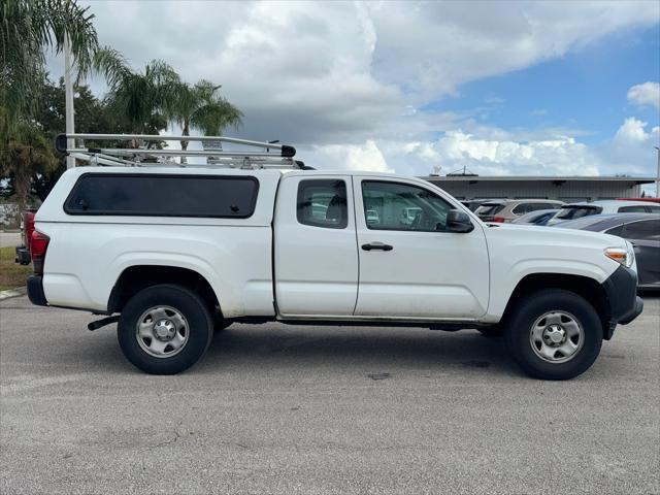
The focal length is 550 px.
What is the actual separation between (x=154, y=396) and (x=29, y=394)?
1.10 metres

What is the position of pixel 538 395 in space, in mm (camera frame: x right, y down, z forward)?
(1803, 1278, 4781)

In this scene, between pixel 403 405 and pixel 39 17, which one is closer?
pixel 403 405

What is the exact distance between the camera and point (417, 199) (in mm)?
5246

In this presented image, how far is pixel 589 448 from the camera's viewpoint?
3.77 m

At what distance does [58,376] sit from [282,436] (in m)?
2.60

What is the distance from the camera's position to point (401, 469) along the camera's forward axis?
344 cm

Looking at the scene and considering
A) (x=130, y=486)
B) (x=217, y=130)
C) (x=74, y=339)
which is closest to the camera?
(x=130, y=486)

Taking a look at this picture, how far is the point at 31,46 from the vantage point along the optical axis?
9383 millimetres

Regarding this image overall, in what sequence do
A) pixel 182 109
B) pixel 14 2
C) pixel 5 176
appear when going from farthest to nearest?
pixel 5 176, pixel 182 109, pixel 14 2

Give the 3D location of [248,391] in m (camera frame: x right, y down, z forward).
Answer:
(-0.72, 1.26, 4.84)

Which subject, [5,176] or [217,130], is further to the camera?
[5,176]

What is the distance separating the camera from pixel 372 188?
527cm

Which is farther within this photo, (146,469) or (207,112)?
(207,112)

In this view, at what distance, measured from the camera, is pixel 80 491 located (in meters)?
3.18

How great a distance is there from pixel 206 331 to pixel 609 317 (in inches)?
149

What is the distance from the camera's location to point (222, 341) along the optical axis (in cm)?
655

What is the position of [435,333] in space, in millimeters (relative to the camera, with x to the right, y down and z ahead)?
(1341, 1092, 7023)

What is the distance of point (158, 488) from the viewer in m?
3.21

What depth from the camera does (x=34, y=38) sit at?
9.37 m

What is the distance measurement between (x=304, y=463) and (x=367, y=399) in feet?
4.04

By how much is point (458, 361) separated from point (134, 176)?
148 inches

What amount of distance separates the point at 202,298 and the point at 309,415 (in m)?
1.75
